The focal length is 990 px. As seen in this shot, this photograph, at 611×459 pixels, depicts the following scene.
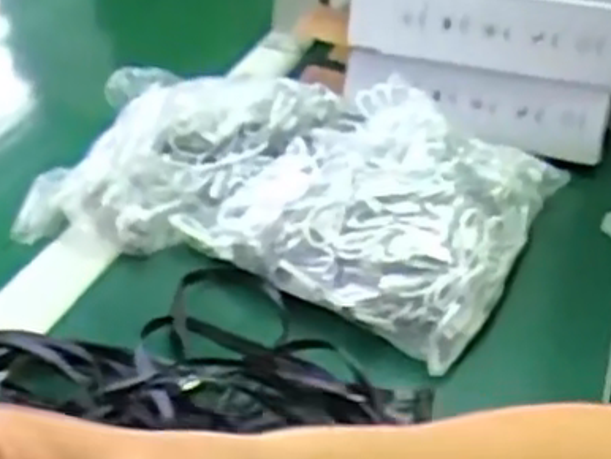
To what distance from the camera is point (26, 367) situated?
0.50 m

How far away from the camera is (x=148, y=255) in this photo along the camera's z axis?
61.3 cm

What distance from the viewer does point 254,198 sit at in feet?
2.02

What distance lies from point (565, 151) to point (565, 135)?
1.5 centimetres

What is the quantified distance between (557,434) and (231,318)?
23.7cm

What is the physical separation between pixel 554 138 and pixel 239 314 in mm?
291

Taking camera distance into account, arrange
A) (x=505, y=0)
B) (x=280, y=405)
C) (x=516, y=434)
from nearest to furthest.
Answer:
1. (x=516, y=434)
2. (x=280, y=405)
3. (x=505, y=0)

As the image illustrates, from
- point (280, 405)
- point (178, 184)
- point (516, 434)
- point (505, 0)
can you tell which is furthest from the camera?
point (505, 0)

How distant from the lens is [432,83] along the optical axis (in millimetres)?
747

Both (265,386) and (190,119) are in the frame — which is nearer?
(265,386)

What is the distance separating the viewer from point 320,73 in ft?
2.73

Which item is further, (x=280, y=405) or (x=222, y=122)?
(x=222, y=122)

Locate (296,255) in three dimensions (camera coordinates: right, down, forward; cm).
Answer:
(-0.5, 1.5, 57.4)

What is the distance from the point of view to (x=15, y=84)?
155.7 cm

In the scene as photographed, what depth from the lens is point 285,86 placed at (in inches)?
26.90

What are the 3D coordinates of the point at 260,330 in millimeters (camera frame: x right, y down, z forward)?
(-26, 57, 564)

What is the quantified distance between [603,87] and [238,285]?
30.2 cm

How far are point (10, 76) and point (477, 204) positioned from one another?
3.674 feet

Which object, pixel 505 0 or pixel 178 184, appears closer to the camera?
pixel 178 184

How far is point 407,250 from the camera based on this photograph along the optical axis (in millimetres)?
562

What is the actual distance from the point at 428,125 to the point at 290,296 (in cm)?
15.5

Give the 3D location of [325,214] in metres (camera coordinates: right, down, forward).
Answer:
(0.011, -0.009, 0.574)

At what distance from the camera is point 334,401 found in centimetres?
50.6
